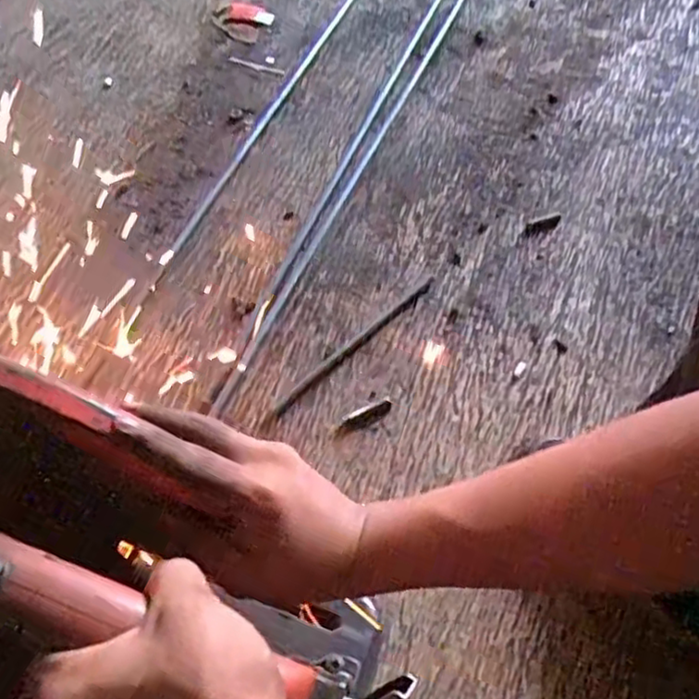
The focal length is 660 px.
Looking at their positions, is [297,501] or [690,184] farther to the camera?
[690,184]

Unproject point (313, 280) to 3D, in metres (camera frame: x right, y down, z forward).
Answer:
(-0.047, -0.092, 0.878)

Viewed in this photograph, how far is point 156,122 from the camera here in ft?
3.572

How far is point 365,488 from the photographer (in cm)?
72.5

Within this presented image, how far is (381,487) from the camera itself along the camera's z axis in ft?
2.382

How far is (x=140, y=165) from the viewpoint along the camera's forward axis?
1.051 m

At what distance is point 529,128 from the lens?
3.372ft

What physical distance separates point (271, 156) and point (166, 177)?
16.5 centimetres

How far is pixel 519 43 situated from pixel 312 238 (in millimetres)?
577

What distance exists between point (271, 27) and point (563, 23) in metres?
0.531

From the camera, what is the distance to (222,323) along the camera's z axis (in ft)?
2.825

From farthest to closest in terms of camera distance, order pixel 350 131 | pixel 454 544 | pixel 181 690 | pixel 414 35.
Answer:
1. pixel 414 35
2. pixel 350 131
3. pixel 454 544
4. pixel 181 690

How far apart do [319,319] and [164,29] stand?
2.478 ft

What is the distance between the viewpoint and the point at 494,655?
63.0 cm

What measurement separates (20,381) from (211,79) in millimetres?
956

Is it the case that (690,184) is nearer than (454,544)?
No

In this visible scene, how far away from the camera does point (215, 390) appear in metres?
0.782

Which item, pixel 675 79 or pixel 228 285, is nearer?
pixel 228 285

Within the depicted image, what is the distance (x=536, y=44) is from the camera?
45.67 inches

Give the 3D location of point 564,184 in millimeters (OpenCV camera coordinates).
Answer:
(310, -238, 952)

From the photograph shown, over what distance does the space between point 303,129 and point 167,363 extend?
1.517ft

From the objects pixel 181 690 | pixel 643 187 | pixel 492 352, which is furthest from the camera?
pixel 643 187

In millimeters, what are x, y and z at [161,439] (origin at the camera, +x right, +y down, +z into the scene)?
(-93, 45, 327)
